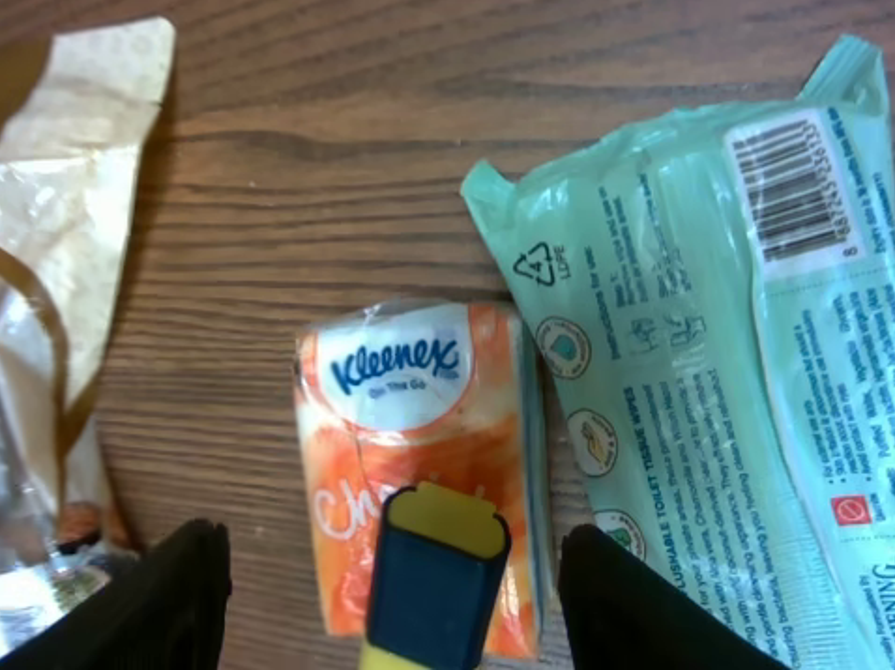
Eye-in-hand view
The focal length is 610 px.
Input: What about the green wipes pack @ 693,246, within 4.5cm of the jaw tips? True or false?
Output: false
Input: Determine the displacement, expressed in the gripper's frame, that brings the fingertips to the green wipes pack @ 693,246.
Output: 5.6cm to the right, then 3.8cm up, then 4.0cm forward
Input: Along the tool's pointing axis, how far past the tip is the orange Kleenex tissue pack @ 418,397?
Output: 3.8cm
